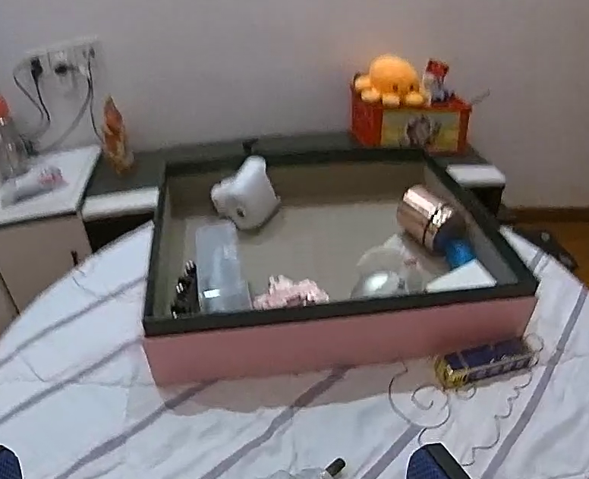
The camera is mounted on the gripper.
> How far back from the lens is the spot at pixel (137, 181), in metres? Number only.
1.24
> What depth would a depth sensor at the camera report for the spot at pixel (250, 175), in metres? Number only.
0.43
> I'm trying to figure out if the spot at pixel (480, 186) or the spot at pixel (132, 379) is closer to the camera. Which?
spot at pixel (132, 379)
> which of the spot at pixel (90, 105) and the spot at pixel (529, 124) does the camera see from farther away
spot at pixel (529, 124)
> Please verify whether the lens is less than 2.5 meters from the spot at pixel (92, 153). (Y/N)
Y
